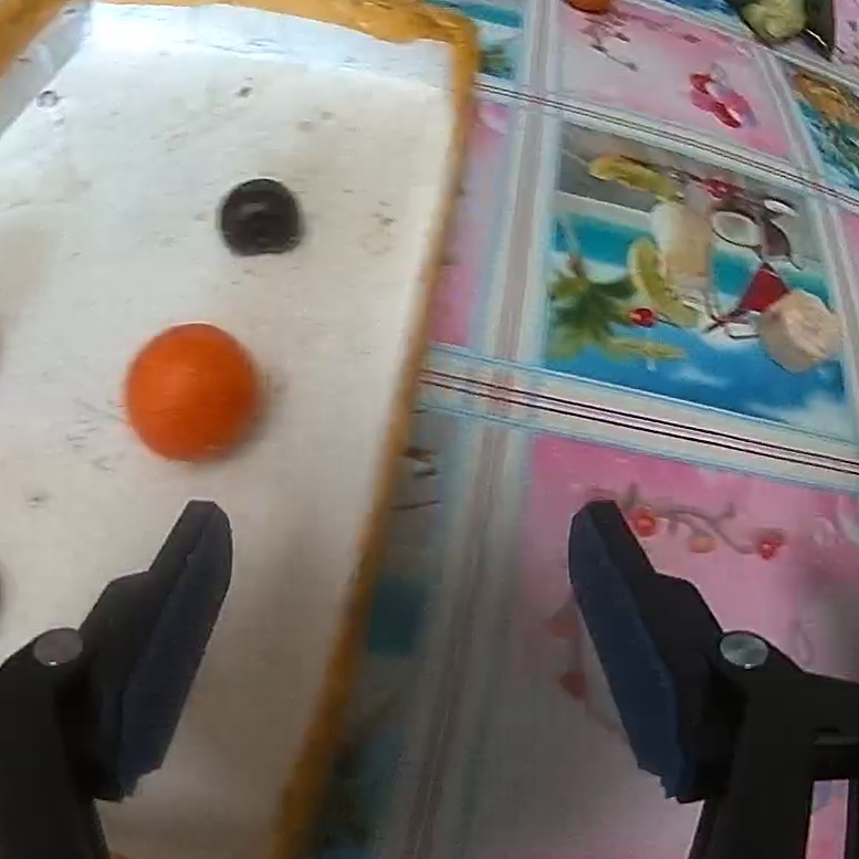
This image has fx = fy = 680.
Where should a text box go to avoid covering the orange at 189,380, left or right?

right

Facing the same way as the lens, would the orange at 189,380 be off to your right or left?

left

